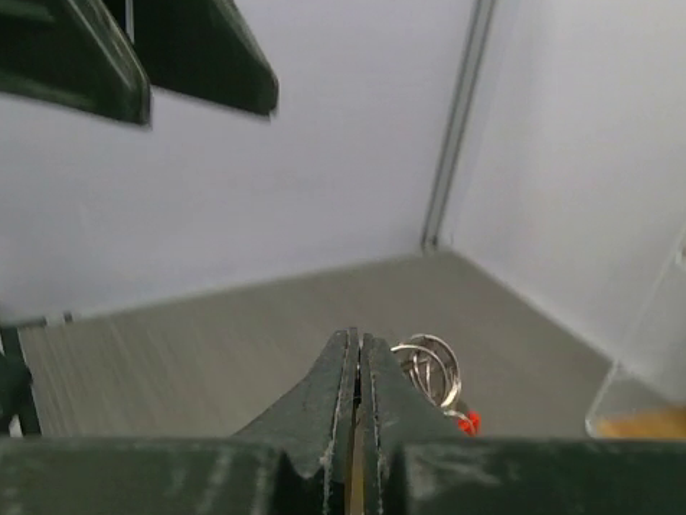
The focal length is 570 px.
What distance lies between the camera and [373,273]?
910mm

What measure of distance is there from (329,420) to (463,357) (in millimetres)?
681

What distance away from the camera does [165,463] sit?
0.034 m

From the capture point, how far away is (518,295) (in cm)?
90.7

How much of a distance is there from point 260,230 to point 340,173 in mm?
157

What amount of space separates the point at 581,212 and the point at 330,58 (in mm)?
423

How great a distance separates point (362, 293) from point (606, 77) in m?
0.452

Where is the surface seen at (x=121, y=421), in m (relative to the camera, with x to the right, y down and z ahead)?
(-0.224, 0.166, 0.573)

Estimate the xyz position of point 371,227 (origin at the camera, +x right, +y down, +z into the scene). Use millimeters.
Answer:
(51, -53, 1002)

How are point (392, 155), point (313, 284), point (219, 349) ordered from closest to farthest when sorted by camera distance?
1. point (219, 349)
2. point (313, 284)
3. point (392, 155)

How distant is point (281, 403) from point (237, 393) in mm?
558

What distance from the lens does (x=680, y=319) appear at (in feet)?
2.198

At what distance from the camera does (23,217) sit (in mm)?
694

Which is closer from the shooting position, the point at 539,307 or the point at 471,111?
the point at 539,307

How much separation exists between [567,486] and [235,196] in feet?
2.701

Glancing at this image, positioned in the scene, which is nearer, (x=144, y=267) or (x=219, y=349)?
(x=219, y=349)

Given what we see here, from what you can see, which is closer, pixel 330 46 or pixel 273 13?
pixel 273 13

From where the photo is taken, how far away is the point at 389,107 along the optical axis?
0.895m

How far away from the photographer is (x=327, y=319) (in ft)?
2.550

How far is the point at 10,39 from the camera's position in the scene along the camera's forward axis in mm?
178

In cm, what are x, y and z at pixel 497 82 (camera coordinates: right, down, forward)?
(25.0, -28.1, 90.8)

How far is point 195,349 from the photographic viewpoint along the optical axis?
687mm

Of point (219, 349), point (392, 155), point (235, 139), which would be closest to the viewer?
point (219, 349)
